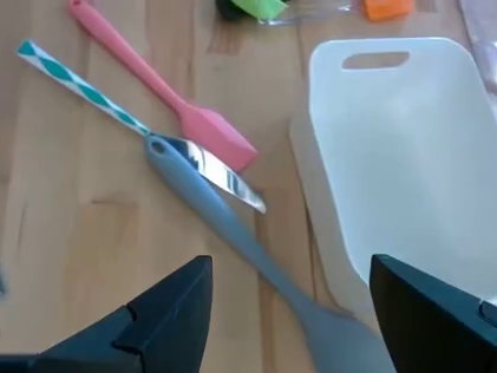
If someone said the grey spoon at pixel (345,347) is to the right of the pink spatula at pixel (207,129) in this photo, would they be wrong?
no
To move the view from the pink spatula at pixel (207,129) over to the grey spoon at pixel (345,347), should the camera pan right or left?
right
